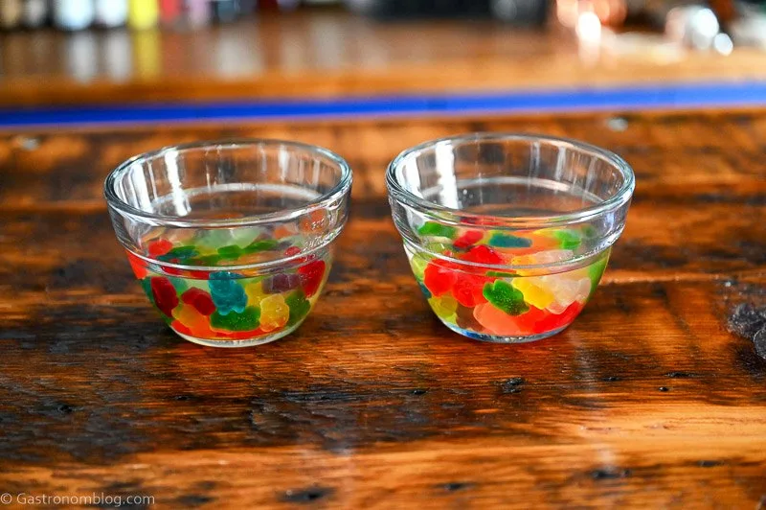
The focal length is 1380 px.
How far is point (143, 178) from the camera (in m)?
0.526
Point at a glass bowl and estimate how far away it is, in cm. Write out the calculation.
Location: (231, 234)
Edges: (118, 236), (340, 230)
Span in the image = √((340 − 118)² + (236 − 230)²) = 222 px
Actual span ≈ 7.9 cm
Depth = focal length × actual span ÷ span in the image = 1380 × 7.9 ÷ 222 = 49.1 cm
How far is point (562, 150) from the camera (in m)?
0.541
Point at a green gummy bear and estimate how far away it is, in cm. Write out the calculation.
Location: (237, 319)
Edges: (210, 322), (259, 317)
Span in the image = √((259 − 210)² + (322 − 317)²) = 49 px
Actual span ≈ 1.8 cm
Depth = focal length × actual span ÷ span in the image = 1380 × 1.8 ÷ 49 = 50.7 cm
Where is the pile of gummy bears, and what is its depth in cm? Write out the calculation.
Location: (505, 287)
Edges: (413, 271), (595, 287)
Span in the image = √((595 − 413)² + (287 − 271)²) = 183 px
Actual span ≈ 6.4 cm
Depth = focal length × actual span ÷ span in the image = 1380 × 6.4 ÷ 183 = 48.3 cm
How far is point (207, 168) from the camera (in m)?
0.548
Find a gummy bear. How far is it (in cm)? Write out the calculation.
Location: (497, 320)
Edges: (474, 309), (524, 334)
Span in the image = √((524 − 474)² + (334 − 309)²) = 56 px
Actual span ≈ 2.0 cm
Depth = focal length × actual span ÷ span in the image = 1380 × 2.0 ÷ 56 = 49.3 cm
